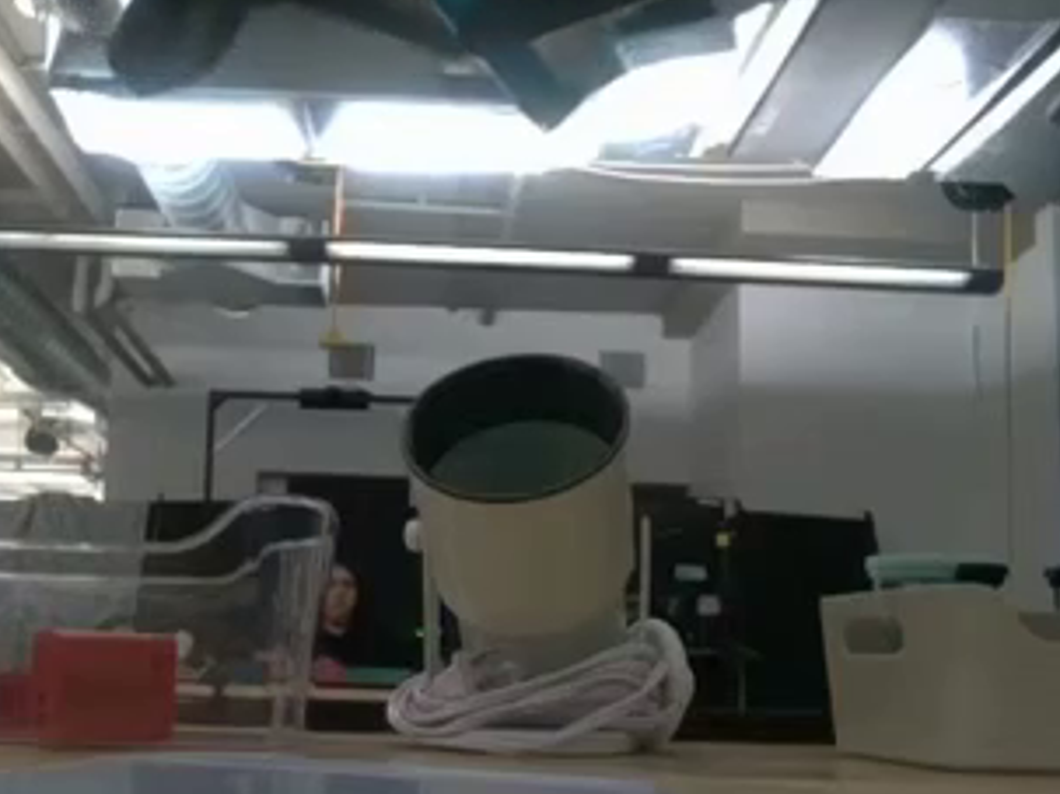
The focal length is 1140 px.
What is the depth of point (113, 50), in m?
0.379
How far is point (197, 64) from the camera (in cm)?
41.2
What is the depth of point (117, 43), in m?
0.377
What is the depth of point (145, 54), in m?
0.376
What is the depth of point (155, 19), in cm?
36.9
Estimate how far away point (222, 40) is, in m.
0.422
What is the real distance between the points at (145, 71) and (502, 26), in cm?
12.4
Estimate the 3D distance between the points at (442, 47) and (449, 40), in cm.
0.3
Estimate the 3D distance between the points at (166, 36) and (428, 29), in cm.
8.5
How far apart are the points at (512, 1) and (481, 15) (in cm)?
1.1
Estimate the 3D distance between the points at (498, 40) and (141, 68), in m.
0.123
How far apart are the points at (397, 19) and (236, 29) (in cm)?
8.7
